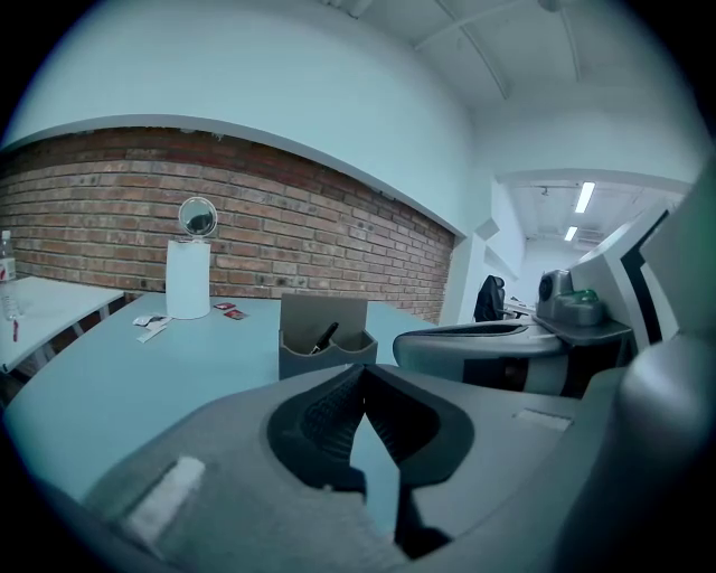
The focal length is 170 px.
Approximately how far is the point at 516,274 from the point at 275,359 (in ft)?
13.415

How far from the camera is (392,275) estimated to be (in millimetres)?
1076

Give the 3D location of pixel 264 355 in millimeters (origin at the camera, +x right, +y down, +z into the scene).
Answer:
(-197, 148, 311)

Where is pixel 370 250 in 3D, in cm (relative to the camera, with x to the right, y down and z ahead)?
(6.8, -19.7, 94.5)

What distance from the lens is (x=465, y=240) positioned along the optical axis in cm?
136.7

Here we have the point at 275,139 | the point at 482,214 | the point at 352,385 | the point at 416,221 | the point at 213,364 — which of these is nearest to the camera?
the point at 352,385

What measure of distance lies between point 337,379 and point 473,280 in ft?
5.774

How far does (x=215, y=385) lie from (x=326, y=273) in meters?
0.666

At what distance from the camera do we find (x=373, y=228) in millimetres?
928

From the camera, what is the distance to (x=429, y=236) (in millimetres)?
1229

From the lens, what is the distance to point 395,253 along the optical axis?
3.477ft

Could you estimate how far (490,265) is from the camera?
6.860 feet

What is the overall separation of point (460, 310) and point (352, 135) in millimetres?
1533

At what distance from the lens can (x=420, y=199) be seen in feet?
3.018

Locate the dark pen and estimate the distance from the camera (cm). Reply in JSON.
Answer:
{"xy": [326, 336], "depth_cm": 24.8}

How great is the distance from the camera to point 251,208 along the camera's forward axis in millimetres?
581

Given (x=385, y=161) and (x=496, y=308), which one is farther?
(x=496, y=308)

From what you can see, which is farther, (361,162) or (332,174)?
(332,174)
